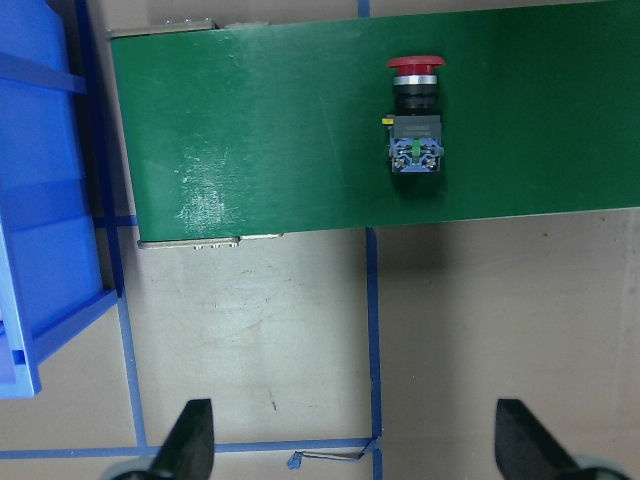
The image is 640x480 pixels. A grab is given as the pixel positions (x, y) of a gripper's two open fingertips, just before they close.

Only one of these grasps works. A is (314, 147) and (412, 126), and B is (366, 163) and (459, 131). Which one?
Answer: B

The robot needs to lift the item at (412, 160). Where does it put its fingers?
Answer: [[369, 124], [456, 133]]

